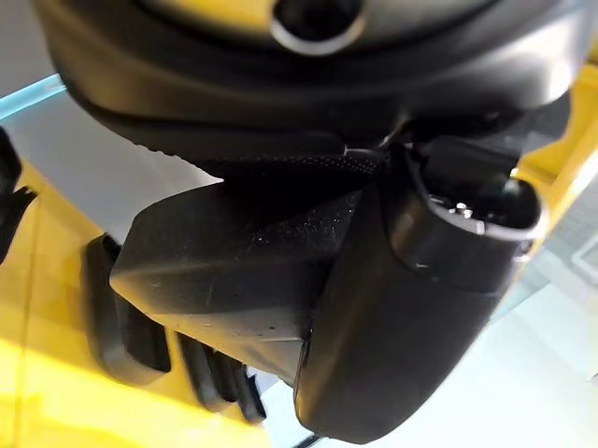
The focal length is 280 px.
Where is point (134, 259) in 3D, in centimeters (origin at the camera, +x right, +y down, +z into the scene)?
(-6.0, 0.8, 9.5)

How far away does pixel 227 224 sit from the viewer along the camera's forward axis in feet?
0.28

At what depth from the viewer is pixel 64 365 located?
0.34 m

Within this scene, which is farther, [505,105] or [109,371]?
[109,371]

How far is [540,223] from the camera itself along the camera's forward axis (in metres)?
0.06

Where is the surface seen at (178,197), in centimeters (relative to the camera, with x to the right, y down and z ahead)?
(-4.7, -1.3, 10.0)

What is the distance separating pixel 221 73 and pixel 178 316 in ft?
0.27

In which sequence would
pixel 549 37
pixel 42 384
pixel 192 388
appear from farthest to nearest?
1. pixel 192 388
2. pixel 42 384
3. pixel 549 37

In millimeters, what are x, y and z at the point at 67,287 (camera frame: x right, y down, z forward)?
(-357, 77, 412)

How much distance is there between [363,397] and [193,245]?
6.8cm

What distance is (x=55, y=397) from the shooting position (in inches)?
12.10

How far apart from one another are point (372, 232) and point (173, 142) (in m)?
0.05

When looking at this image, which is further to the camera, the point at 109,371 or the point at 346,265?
the point at 109,371

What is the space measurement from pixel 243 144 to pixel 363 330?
0.05 meters

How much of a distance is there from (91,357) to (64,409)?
83mm

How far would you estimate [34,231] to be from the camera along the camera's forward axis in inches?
15.95

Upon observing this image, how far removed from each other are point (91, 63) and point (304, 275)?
2.45 inches

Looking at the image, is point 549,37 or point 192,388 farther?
point 192,388

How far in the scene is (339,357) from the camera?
0.08m

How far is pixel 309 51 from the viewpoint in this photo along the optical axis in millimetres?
44

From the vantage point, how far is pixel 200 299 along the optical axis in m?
0.09

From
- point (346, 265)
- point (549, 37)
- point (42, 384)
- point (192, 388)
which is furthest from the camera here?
point (192, 388)

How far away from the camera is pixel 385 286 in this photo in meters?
0.06
